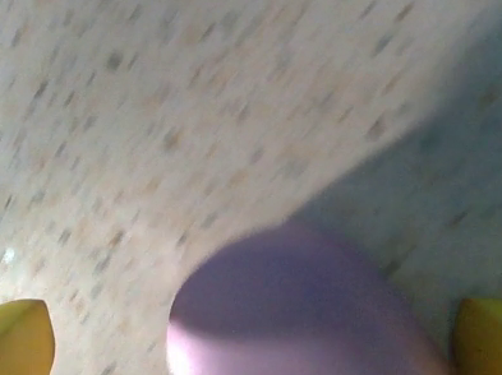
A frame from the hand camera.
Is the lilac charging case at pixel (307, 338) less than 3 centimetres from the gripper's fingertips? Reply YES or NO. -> YES
